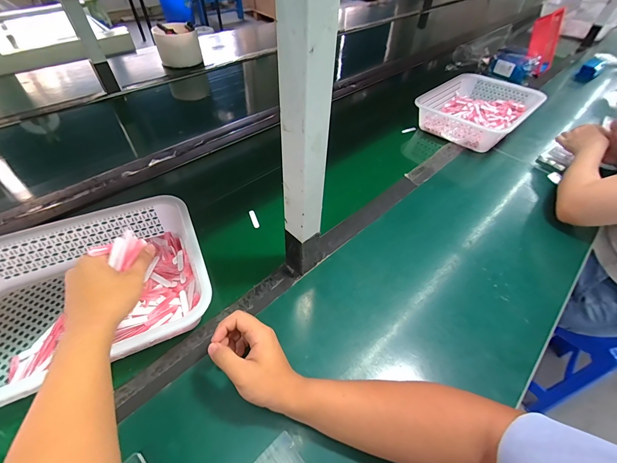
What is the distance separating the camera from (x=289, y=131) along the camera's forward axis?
0.322 metres

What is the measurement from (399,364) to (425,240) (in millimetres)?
257

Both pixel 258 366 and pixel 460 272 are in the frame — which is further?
pixel 460 272

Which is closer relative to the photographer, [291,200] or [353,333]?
[291,200]

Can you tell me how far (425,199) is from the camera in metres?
0.671

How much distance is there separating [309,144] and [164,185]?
0.550m

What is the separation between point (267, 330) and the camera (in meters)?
0.373

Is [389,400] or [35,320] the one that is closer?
[389,400]

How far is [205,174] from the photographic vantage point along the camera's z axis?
2.574ft

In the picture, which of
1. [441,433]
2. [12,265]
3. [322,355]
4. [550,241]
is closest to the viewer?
[441,433]

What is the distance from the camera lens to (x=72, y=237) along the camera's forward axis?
0.492m

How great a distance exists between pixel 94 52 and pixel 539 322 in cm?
130.5

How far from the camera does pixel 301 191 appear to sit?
1.202 ft

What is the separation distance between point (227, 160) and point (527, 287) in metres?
0.747

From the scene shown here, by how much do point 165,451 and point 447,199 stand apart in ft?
2.295

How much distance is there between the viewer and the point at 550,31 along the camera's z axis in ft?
3.776

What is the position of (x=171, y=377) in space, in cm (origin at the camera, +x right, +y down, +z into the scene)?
(-19.0, 20.3, 39.9)

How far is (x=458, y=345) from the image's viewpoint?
450mm

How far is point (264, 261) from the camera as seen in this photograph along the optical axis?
1.792ft

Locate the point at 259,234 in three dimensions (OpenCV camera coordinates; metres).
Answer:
(-0.100, 0.006, 0.584)

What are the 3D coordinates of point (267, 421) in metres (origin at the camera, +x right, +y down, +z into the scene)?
(-0.052, 0.243, 0.368)

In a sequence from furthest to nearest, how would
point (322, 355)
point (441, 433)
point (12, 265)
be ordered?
point (12, 265)
point (322, 355)
point (441, 433)

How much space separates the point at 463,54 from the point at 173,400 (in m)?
1.645
